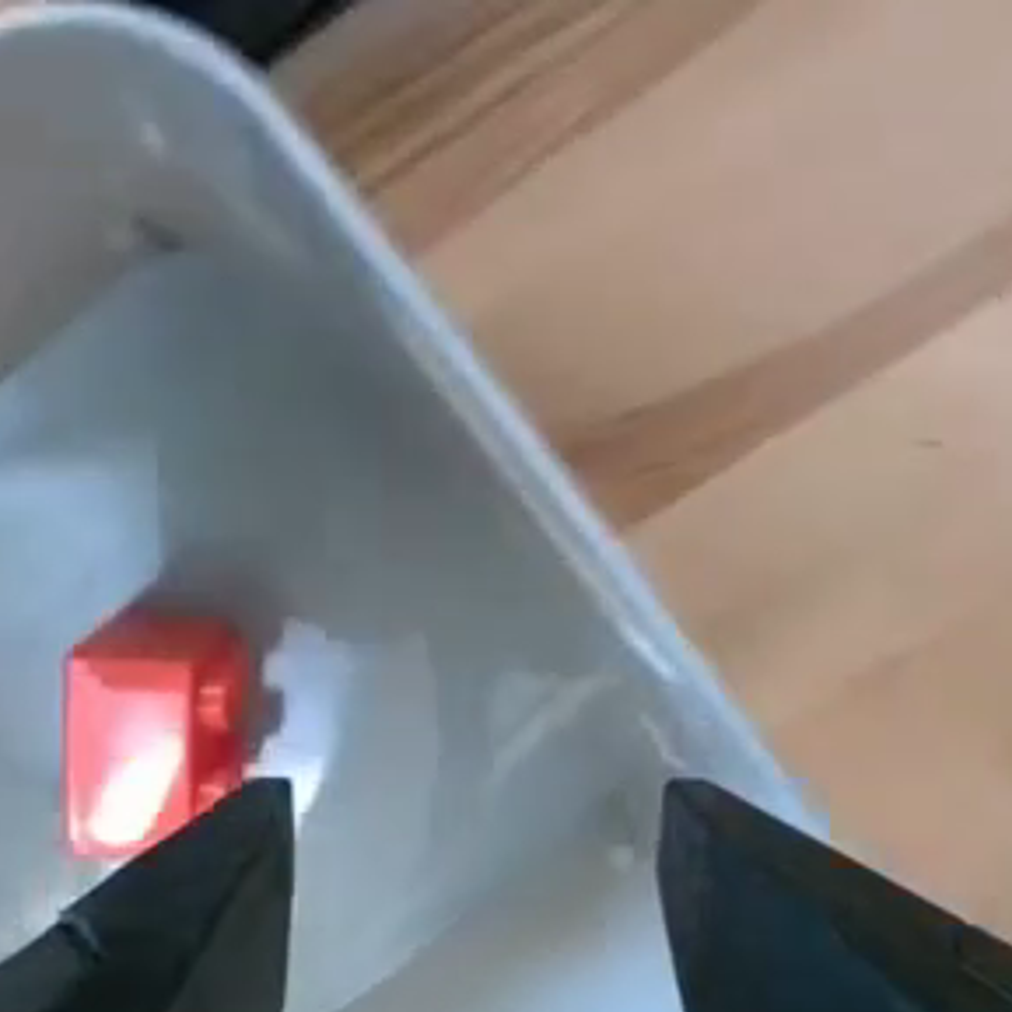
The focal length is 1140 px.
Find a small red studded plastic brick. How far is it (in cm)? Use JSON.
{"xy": [159, 677], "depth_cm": 16.8}
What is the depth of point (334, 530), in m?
0.194
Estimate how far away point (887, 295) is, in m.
0.185
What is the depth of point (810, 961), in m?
0.078
